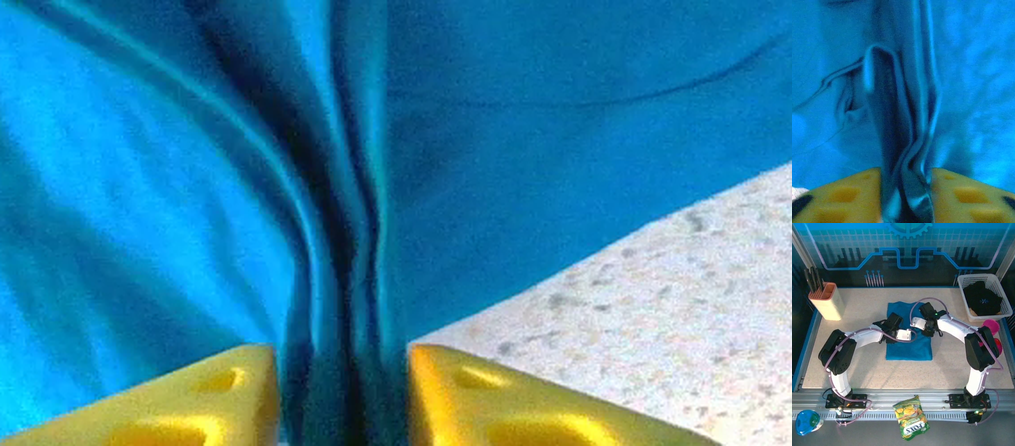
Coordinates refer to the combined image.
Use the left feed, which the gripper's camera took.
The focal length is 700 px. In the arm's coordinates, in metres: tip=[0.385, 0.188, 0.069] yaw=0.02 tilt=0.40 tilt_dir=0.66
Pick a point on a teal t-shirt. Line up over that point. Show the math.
Teal t-shirt: at (331, 224)
Spot straight below the gripper: (280, 277)
Gap right in the picture ≈ 0.010 m
Gap up in the picture ≈ 0.009 m
Picture right, in the arm's axes = (cos(yaw), sin(yaw)) = (cos(0.02), sin(0.02)) = (1.000, 0.020)
Picture up, in the arm's axes = (-sin(yaw), cos(yaw)) = (-0.020, 1.000)
Move = gap right · picture right + gap up · picture up = 0.010 · (1.000, 0.020) + 0.009 · (-0.020, 1.000) = (0.010, 0.009) m
Target = tip + move = (0.385, 0.188) + (0.010, 0.009) = (0.395, 0.197) m
Length of the move = √(0.010² + 0.009²) = 0.013 m
Lined up to begin with (within 0.02 m)? 0.013 < 0.02, so yes
